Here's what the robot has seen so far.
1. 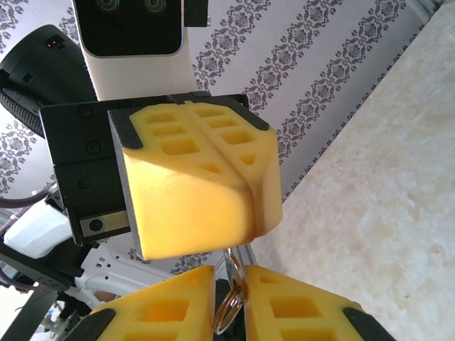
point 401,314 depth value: 34cm
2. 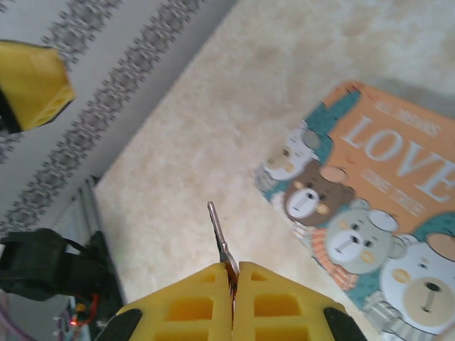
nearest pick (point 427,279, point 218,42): point 427,279
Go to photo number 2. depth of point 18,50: 17cm
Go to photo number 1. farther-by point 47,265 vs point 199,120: 29cm
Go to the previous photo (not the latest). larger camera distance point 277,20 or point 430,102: point 277,20
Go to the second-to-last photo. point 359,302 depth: 39cm
